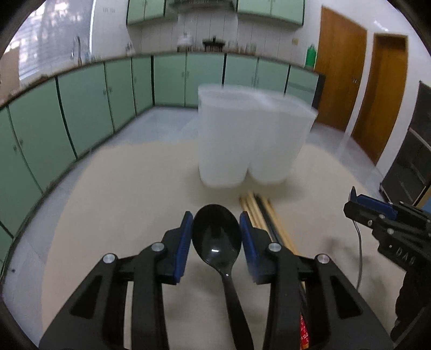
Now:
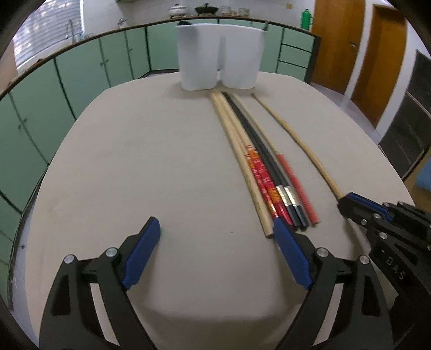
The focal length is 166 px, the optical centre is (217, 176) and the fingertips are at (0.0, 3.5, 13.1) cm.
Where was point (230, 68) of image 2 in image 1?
[263, 158]
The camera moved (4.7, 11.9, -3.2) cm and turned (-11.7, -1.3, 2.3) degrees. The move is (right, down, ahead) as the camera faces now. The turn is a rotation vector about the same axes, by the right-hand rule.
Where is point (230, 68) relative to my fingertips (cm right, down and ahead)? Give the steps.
Match in image 1: (263, 158)
Lens distortion: too large to triangulate
Depth ≈ 24.1 cm
Right of the camera ≈ 2.3 cm
Down from the camera ≈ -18.6 cm
From the fingertips = (right, down, depth) - fingertips = (2.3, -18.6, 24.1) - (0.0, 3.5, 13.1) = (2.3, -22.1, 11.0) cm
Between the fingers? no
